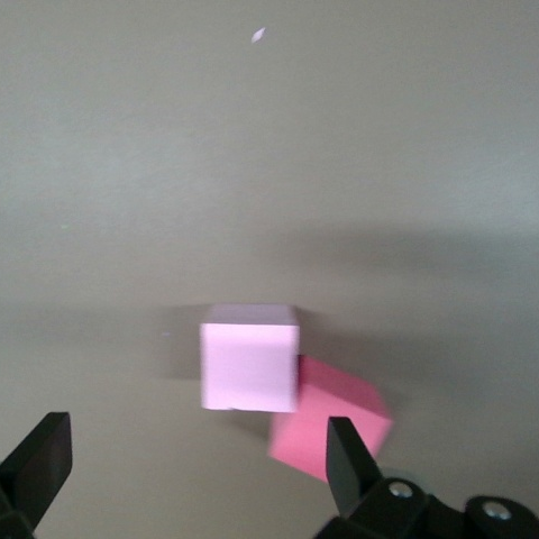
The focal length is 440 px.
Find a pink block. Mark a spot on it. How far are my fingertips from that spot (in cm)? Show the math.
Where the fingertips would meet: pixel (199, 438), depth: about 16.4 cm
Pink block: pixel (329, 392), depth: about 28.8 cm
Forward = object depth - fingertip depth = 28.8 - 16.4 = 12.4 cm
Right of the fingertips: about 7.8 cm
Down from the fingertips: about 1.6 cm
Straight-line distance = sqrt(forward^2 + right^2 + down^2) = sqrt(12.4^2 + 7.8^2 + 1.6^2) = 14.7 cm
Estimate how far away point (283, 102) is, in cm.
31.8
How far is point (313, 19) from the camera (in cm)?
30.8
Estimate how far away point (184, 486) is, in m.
0.371
